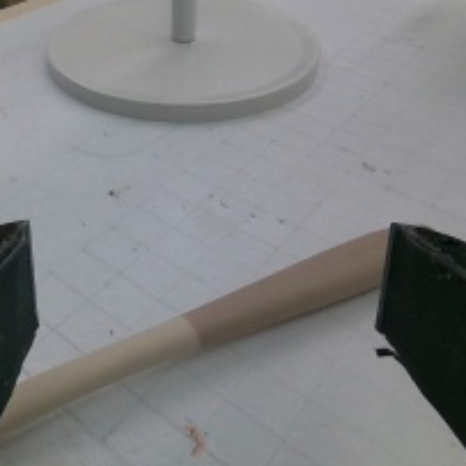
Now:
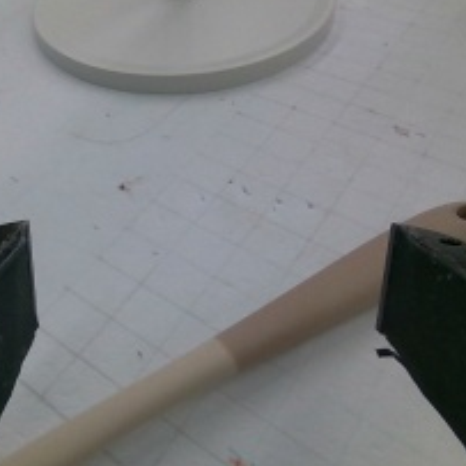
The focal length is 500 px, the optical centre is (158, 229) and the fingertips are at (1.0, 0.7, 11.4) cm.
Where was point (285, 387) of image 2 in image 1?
[243, 369]
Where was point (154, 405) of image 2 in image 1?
[119, 368]
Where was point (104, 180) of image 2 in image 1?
[95, 186]
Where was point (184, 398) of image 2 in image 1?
[148, 366]
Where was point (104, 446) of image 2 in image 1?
[65, 404]
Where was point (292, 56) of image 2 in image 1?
[277, 98]
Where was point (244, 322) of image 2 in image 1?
[210, 304]
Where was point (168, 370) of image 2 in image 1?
[133, 339]
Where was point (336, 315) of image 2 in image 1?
[295, 309]
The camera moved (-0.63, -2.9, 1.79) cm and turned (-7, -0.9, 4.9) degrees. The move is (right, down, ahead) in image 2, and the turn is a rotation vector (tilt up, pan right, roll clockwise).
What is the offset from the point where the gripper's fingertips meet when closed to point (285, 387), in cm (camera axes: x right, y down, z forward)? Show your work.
In image 1: (243, 369)
Lens distortion: small
With the camera's turn undone = (243, 369) rotated by (7, 0.9, -4.9) degrees = (258, 298)
Shift in y = 298 − 387 = -89 px
Pixels from centre = 298 − 229 = 69 px
Depth = (focal length × move down − pixels from centre × move ahead) ÷ shift = (500 × (-2.9) − 69 × 1.79) ÷ (-89) = (-1450 − 123.51) ÷ (-89) = -1573.51 ÷ (-89) = 17.7 cm
Right of the camera = (x − centre x) × depth ÷ focal length = (285 − 158) × 17.7 ÷ 500 = 4.5 cm
Down from the camera = (y − centre y) × depth ÷ focal length = (387 − 229) × 17.7 ÷ 500 = 5.6 cm
Offset = (right, down, depth) − fingertips = (4.5, 5.6, 17.7) − (1.0, 0.7, 11.4) = (3.5, 4.9, 6.3) cm
Between the fingers? no
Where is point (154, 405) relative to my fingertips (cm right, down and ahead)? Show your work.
In image 1: (119, 368)
Lens distortion: small
With the camera's turn undone = (119, 368) rotated by (7, 0.9, -4.9) degrees = (137, 306)
Shift in y = 306 − 405 = -99 px
Pixels from centre = 306 − 229 = 77 px
Depth = (focal length × move down − pixels from centre × move ahead) ÷ shift = (500 × (-2.9) − 77 × 1.79) ÷ (-99) = (-1450 − 137.83) ÷ (-99) = -1587.83 ÷ (-99) = 16.0 cm
Right of the camera = (x − centre x) × depth ÷ focal length = (154 − 158) × 16.0 ÷ 500 = -0.1 cm
Down from the camera = (y − centre y) × depth ÷ focal length = (405 − 229) × 16.0 ÷ 500 = 5.6 cm
Offset = (right, down, depth) − fingertips = (-0.1, 5.6, 16.0) − (1.0, 0.7, 11.4) = (-1.1, 4.9, 4.6) cm
Between the fingers? no
